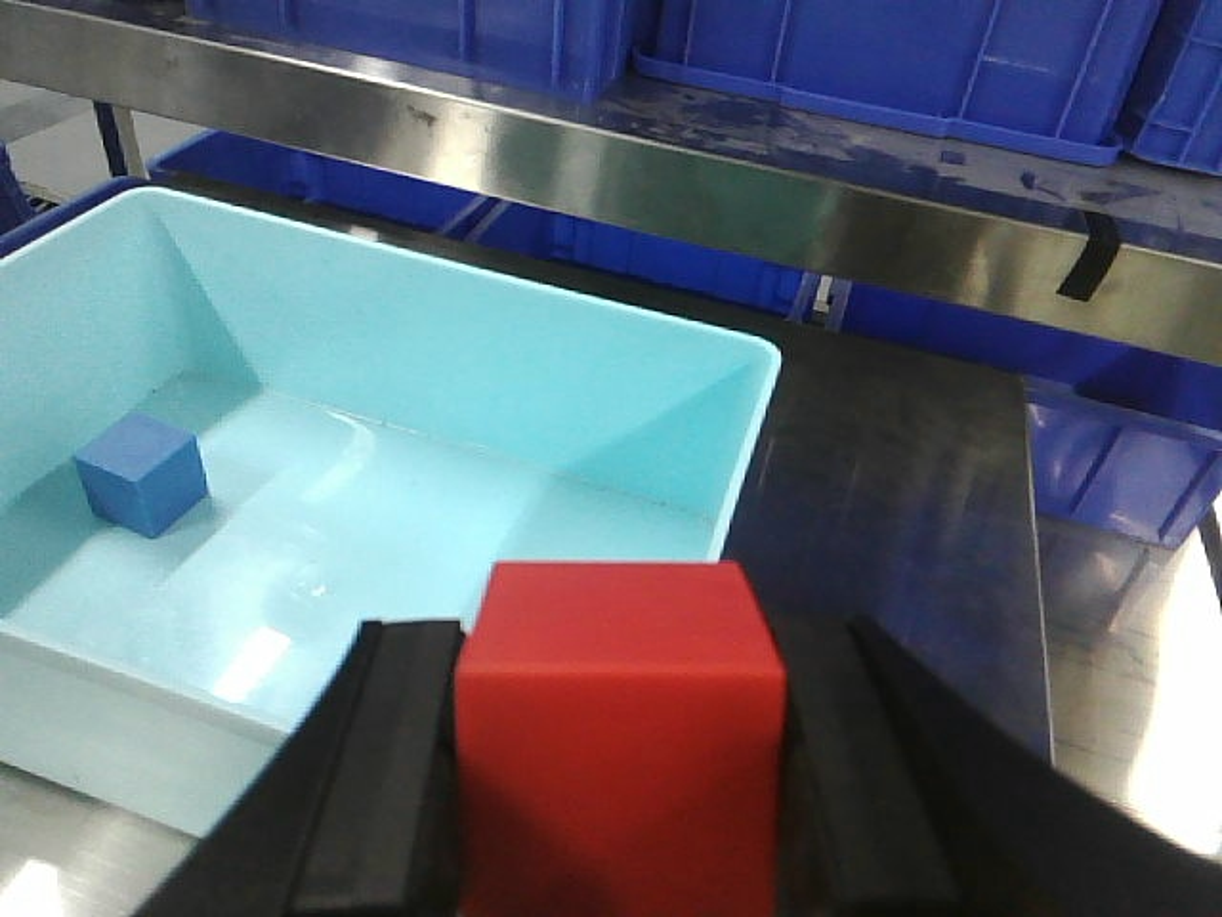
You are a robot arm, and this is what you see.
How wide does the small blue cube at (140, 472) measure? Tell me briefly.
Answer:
I'd estimate 2.2 in.
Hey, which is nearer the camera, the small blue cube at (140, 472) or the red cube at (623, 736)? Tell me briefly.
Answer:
The red cube is closer to the camera.
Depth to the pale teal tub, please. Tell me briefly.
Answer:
It's roughly 17.0 in from the lens.
